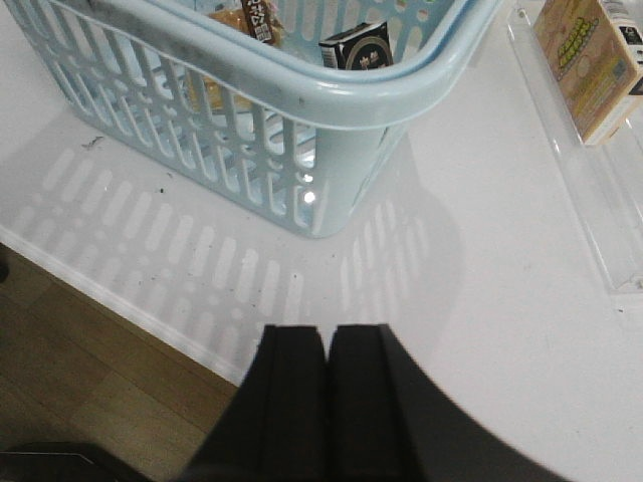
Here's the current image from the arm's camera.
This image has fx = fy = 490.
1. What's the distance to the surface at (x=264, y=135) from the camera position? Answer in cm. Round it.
27 cm
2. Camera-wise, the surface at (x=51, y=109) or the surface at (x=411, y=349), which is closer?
The surface at (x=411, y=349)
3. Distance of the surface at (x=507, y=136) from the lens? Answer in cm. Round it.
45 cm
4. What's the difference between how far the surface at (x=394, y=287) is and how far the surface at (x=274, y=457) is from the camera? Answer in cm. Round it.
29 cm
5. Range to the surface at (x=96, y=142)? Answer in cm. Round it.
41 cm
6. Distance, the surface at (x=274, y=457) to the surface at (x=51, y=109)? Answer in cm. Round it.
43 cm
